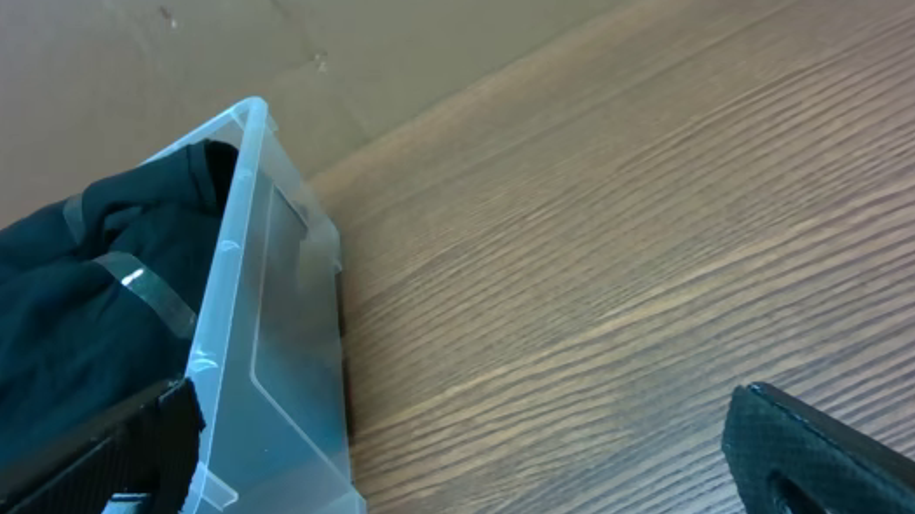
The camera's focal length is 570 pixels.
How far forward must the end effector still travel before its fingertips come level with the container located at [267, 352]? 13.3 cm
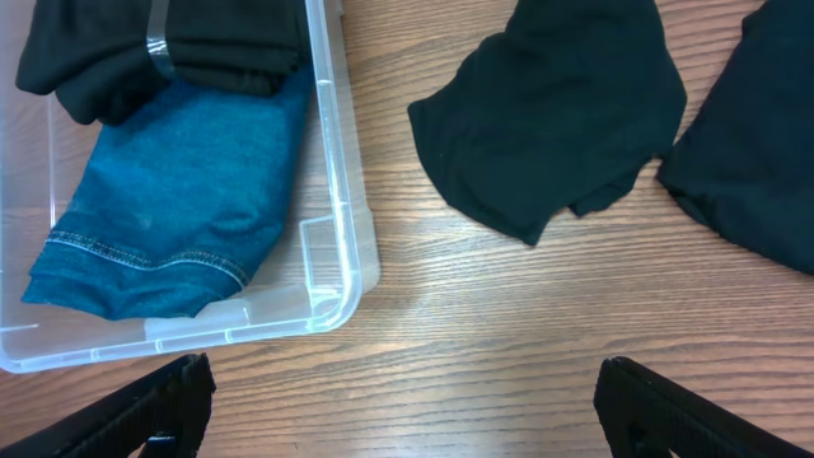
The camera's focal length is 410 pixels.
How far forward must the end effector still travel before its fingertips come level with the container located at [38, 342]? 16.6 cm
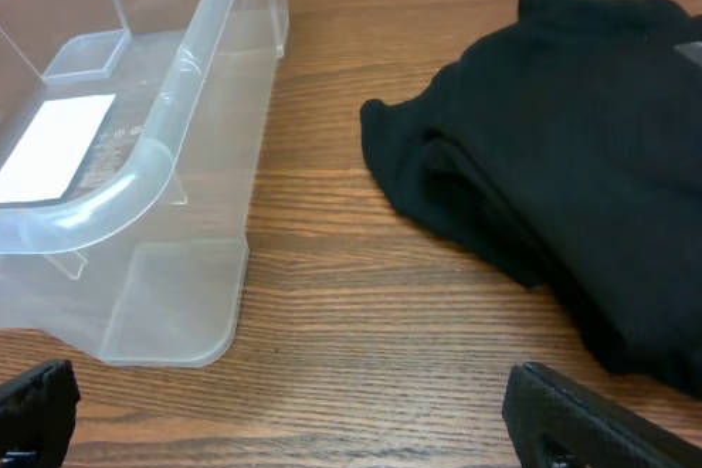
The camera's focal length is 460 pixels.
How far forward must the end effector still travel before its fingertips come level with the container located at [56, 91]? 36.6 cm
